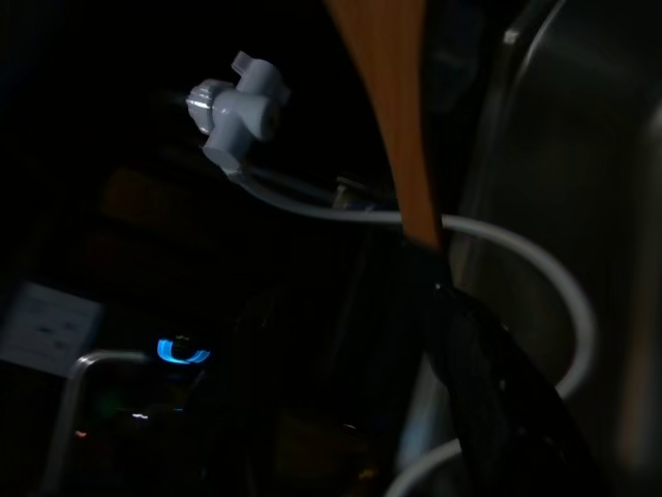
1. Distance between the spot at pixel (631, 447) and the handle located at (399, 123) please
Measure in centimeters.
I get 42.9 centimeters.
2. From the viewpoint of this shot, is the handle located at (399, 123) under 18 centimeters away? Return a boolean.
True
3. What distance is the spot at pixel (497, 60) from the camera at (centimeters)?
Close to 47.9 centimeters.
4. Farther one, the spot at pixel (554, 268) or the spot at pixel (258, 128)?
The spot at pixel (554, 268) is the more distant one.
5. What is the distance between the camera and the spot at pixel (631, 447) (centimeters)?
37.0 centimeters from the camera.
6. Depth order question: does the spot at pixel (39, 310) come after the spot at pixel (427, 443) going away from the camera? Return a boolean.
True
